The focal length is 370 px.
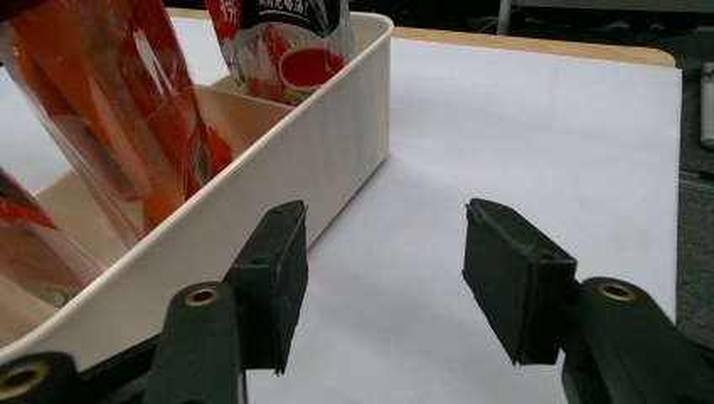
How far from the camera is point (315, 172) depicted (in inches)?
7.31

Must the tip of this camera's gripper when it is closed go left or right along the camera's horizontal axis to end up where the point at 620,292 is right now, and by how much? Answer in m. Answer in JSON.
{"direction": "right", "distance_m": 0.040}

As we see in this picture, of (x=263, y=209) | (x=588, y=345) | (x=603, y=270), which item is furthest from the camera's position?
(x=603, y=270)

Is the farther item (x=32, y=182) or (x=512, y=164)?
(x=32, y=182)

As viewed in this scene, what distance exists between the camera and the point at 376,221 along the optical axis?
0.747ft

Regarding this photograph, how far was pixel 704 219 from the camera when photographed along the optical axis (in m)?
1.018

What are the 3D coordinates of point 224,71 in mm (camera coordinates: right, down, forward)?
(-147, -146, 409)

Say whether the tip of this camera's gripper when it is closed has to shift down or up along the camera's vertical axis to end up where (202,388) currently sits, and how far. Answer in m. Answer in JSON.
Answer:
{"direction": "down", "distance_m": 0.018}

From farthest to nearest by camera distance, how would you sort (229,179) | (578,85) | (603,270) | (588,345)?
(578,85)
(603,270)
(229,179)
(588,345)

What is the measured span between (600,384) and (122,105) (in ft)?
0.442

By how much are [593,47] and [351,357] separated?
1.306 feet

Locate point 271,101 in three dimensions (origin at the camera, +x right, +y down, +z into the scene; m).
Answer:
(-0.054, -0.064, 0.233)

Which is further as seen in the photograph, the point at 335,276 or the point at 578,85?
the point at 578,85

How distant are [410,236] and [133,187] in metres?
0.146

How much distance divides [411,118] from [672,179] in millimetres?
176

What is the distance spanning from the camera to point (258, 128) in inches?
9.66

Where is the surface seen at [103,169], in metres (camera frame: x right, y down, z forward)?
(-0.076, -0.010, 0.109)

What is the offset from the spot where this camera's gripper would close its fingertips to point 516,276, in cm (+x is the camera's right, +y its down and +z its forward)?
(2.4, 0.9, -3.8)

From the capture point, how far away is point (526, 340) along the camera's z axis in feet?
0.242

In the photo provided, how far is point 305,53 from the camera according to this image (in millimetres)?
193

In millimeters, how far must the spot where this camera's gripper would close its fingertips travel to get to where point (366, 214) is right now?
121

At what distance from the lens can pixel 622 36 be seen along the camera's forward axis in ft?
5.449

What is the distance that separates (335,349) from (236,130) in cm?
16.8

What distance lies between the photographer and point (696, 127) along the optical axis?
124.2cm

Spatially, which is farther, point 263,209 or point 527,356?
point 263,209

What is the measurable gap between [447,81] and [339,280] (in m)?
0.222

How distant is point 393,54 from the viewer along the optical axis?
384 millimetres
